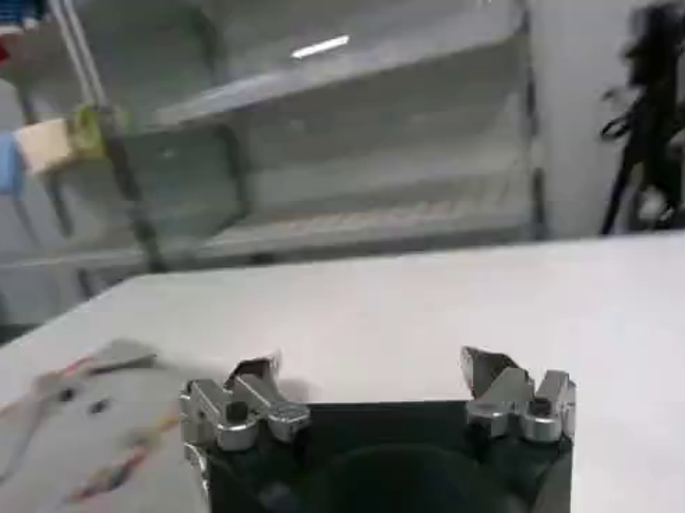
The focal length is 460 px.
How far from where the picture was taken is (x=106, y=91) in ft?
3.724

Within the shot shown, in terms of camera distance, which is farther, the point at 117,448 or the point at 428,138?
the point at 428,138

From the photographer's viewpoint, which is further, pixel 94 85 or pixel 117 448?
pixel 94 85

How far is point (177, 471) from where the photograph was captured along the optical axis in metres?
0.334

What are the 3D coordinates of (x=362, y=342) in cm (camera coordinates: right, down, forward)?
(2.0, 8.5, 45.9)

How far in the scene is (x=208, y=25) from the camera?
1.448 metres

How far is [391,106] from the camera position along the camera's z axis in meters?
1.333

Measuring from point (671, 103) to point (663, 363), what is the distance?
2.215 feet

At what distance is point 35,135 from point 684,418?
5.553 ft

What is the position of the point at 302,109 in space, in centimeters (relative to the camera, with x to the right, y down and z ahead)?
(-12.3, -45.3, 144.3)

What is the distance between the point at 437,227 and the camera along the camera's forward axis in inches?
40.30

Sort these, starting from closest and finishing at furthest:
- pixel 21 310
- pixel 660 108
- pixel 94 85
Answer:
pixel 660 108, pixel 94 85, pixel 21 310

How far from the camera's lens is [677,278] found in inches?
16.85

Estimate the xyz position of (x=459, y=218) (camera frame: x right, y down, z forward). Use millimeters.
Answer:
(257, -83, 1002)

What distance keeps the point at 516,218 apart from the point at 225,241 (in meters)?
0.770

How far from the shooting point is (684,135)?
0.809 m

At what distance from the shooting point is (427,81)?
1270 millimetres

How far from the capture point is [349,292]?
1.923 ft

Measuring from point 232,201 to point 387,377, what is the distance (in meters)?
1.251

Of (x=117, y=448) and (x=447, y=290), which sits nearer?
(x=117, y=448)

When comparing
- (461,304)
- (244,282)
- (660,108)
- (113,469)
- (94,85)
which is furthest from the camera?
(94,85)

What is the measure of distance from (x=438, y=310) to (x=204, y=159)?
1.151m
